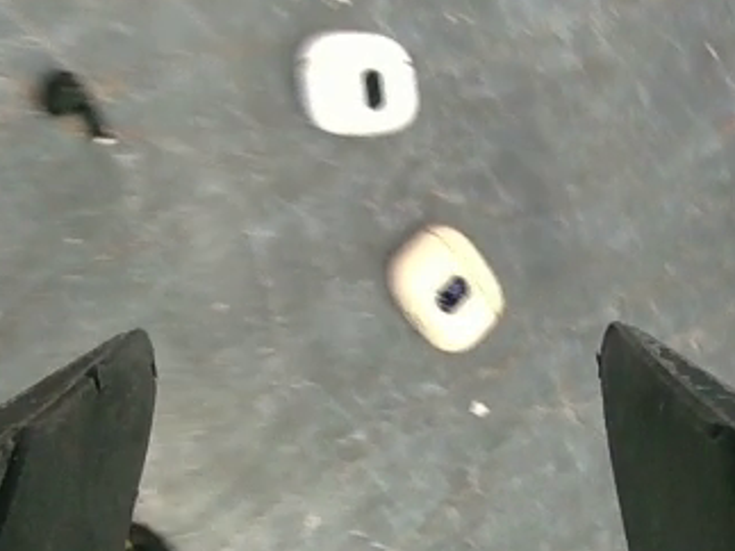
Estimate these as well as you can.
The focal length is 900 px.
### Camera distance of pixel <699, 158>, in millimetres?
528 millimetres

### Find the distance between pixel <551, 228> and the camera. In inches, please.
18.1 inches

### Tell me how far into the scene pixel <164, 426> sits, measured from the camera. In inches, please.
13.6 inches

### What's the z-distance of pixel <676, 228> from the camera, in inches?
20.0 inches

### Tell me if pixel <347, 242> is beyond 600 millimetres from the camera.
No

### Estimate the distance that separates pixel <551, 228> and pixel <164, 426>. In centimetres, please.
22.2 centimetres

